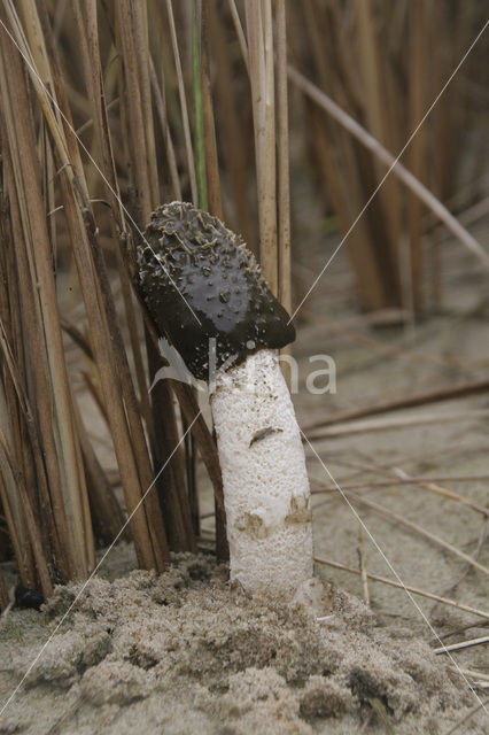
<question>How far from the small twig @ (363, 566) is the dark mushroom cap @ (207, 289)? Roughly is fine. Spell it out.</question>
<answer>Twelve centimetres.</answer>
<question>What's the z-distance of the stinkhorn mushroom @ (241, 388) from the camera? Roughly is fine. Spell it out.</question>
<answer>Thirty-two centimetres.</answer>
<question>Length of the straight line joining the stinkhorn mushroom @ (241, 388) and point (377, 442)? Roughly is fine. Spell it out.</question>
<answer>Nineteen centimetres.</answer>
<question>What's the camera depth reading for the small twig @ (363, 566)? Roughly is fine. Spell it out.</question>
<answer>Thirty-six centimetres.</answer>
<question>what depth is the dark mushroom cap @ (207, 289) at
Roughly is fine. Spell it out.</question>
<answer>Thirty-one centimetres.</answer>
